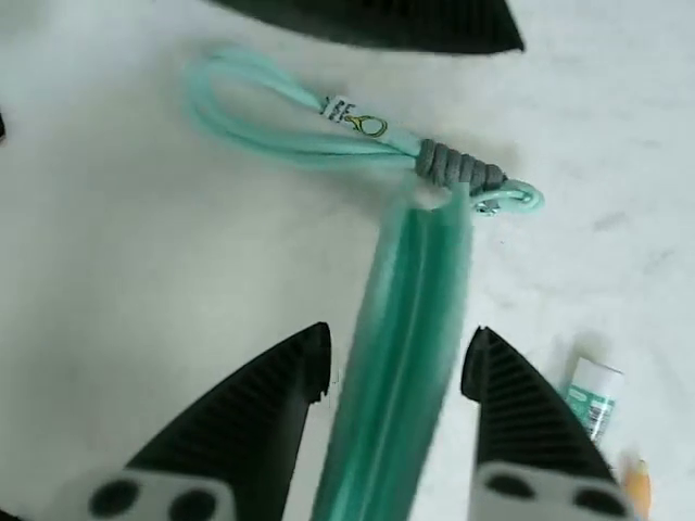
Say the depth of the spot at (510,182). Reply in plain English.

Somewhere near 8.3 in.

is the spot at (283,173) further away than 15 in from cam

nope

How far away from the viewer does the spot at (342,208) sit? Reply in plain English.

I'd estimate 7.9 in.

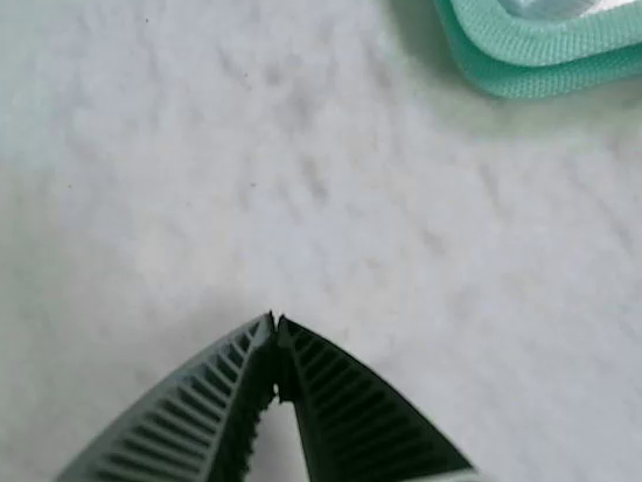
Say the depth of the spot at (71,9). Reply in plain English.

Somewhere near 7.1 in.

is the spot at (118,138) further away than 5 in from cam

yep

How far away from the viewer does the spot at (311,287) sit? Reply in plain English.

I'd estimate 6.1 in.

